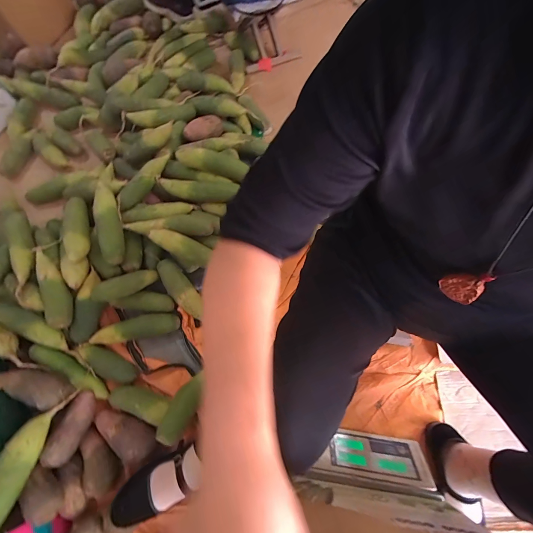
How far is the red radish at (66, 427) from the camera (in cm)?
58.7
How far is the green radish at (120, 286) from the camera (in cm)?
70.8
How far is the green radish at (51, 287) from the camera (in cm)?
66.4
